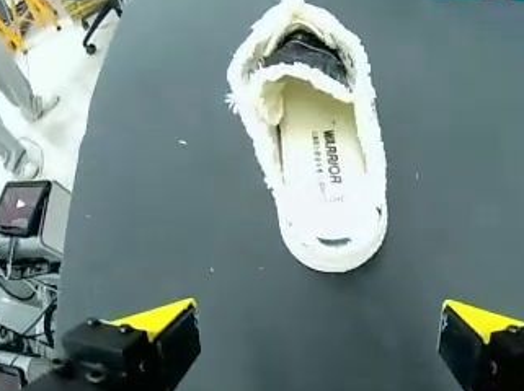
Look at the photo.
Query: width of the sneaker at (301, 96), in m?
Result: Somewhere near 0.082 meters.
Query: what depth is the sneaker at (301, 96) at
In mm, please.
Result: The camera is 273 millimeters from the sneaker at (301, 96).
